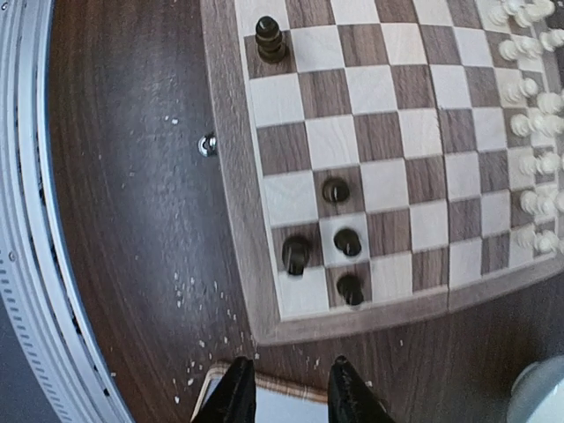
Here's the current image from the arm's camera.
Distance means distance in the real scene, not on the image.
Measured point to point, the point at <59, 367> and the point at <280, 241> are 29.1 centimeters apart.
Measured in 3D, the distance from the point at <304, 166> to the point at <174, 253> is 11.6 centimeters.
The point at <308, 389> lies at a distance from the point at <376, 62> of about 25.8 centimeters.
From where the picture was taken, the point at <59, 367> is about 22.8 centimeters away.
